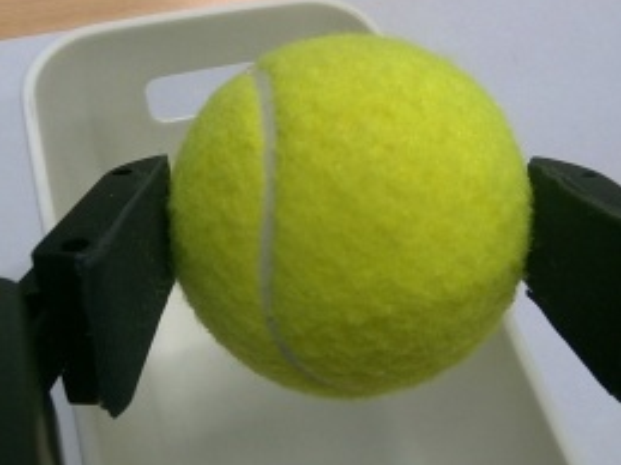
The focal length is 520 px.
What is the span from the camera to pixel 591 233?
8.6 cm

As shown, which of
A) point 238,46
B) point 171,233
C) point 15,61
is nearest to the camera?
point 171,233

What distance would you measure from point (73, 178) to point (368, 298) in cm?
10.5

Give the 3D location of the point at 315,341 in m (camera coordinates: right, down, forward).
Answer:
(0.001, 0.018, 0.087)

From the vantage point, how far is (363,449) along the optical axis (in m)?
0.195

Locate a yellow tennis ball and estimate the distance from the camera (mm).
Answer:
(346, 212), 81 mm

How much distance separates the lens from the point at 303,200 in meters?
0.082

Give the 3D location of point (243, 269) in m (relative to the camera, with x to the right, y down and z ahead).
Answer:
(-0.011, 0.006, 0.087)

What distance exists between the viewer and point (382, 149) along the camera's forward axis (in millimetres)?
81

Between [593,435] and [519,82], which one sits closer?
[593,435]

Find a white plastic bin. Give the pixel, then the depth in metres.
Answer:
(94, 82), 0.164 metres

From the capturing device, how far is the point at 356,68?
0.086m

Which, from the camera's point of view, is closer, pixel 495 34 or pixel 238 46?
pixel 238 46

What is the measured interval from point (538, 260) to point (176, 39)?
0.413 ft

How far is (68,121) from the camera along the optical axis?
15.7 centimetres

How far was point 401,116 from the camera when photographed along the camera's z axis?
82 mm

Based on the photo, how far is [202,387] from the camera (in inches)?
7.92

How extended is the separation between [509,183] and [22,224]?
0.670 feet

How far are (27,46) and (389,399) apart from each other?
0.796ft
